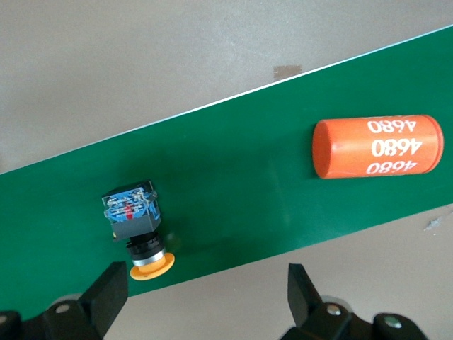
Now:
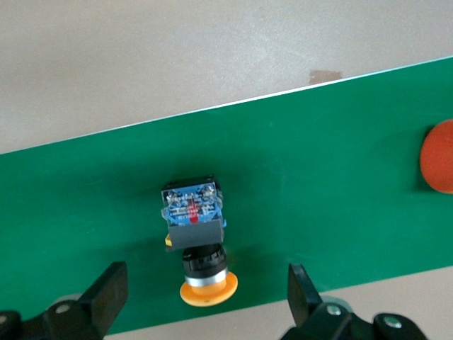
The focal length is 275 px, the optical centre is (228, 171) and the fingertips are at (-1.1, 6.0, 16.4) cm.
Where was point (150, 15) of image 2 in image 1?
[133, 35]
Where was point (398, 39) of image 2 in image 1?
[348, 31]
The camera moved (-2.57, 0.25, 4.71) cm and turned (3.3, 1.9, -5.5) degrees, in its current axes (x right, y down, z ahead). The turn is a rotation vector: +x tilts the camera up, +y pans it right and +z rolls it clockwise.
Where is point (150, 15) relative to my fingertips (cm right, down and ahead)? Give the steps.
Same point in image 1: (133, 35)
Lens distortion: small
With the camera's turn undone = (133, 35) rotated by (-3.3, -1.9, 5.5) degrees = (138, 44)
Parallax in y = 44 - 15 = 29 px
Pixels from centre = 44 - 171 = -127 px
Depth = (focal length * move down - pixels from centre * move ahead) / parallax = (275 * 0.25 - (-127) * 4.71) / 29 = (68.75 - (-598.17)) / 29 = 666.92 / 29 = 23.0 cm
Right of the camera: about -6.6 cm
Down from the camera: about -13.2 cm
From the fingertips = (right, down, depth) - fingertips = (-6.6, -13.2, 23.0) - (-1.1, 6.0, 16.4) = (-5.5, -19.2, 6.6) cm
Would the fingertips close on that exact spot? no
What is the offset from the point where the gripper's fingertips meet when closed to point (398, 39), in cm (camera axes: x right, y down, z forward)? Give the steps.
Same point in image 1: (348, 31)
Lens distortion: small
With the camera's turn undone = (348, 31) rotated by (-3.3, -1.9, 5.5) degrees = (346, 63)
Parallax in x = 346 - 398 = -52 px
Pixels from centre = 346 - 228 = 118 px
Depth = (focal length * move right - pixels from centre * move ahead) / parallax = (275 * (-2.57) - 118 * 4.71) / (-52) = (-706.75 - 555.78) / (-52) = -1262.53 / (-52) = 24.3 cm
Right of the camera: about 15.3 cm
Down from the camera: about -11.8 cm
From the fingertips = (right, down, depth) - fingertips = (15.3, -11.8, 24.3) - (-1.1, 6.0, 16.4) = (16.4, -17.8, 7.9) cm
Would the fingertips close on that exact spot? no
